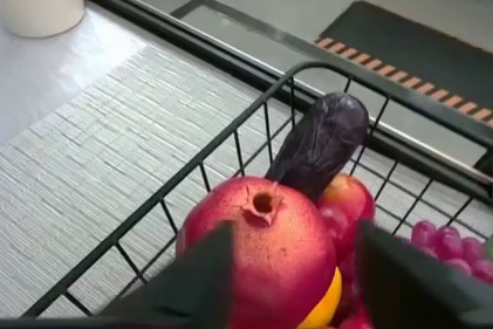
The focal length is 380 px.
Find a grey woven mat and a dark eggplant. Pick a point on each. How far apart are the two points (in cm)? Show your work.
Grey woven mat: at (70, 168), depth ≈ 33.3 cm
Dark eggplant: at (322, 143), depth ≈ 23.1 cm
Offset in the image plane ≈ 20.5 cm
Depth offset = 33.3 − 23.1 = 10.2 cm
Distance = √(offset in the image plane² + depth offset²) = √(20.5² + 10.2²) = 22.9 cm
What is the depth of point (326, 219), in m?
0.23
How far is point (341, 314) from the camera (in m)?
0.21
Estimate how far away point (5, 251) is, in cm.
28.7
